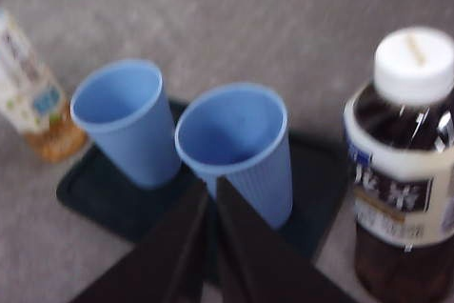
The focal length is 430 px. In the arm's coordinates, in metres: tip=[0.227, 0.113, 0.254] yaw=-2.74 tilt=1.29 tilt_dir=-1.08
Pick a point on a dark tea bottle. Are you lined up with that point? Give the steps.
Dark tea bottle: at (416, 167)
Going straight down, the gripper lands: below the image
Offset right in the image ≈ 0.072 m
Offset up in the image ≈ 0.048 m
Image right, in the arm's axes = (cos(yaw), sin(yaw)) = (cos(-2.74), sin(-2.74)) = (-0.920, -0.391)
Image up, in the arm's axes = (-sin(yaw), cos(yaw)) = (0.391, -0.920)
Move = offset right × image right + offset up × image up = 0.072 × (-0.920, -0.391) + 0.048 × (0.391, -0.920) = (-0.047, -0.072) m
Goal = tip + move = (0.227, 0.113) + (-0.047, -0.072) = (0.180, 0.041) m
Length of the move = √((-0.047)² + (-0.072)²) = 0.086 m
Lined up (within 0.02 m)? 0.086 ≥ 0.02, so no
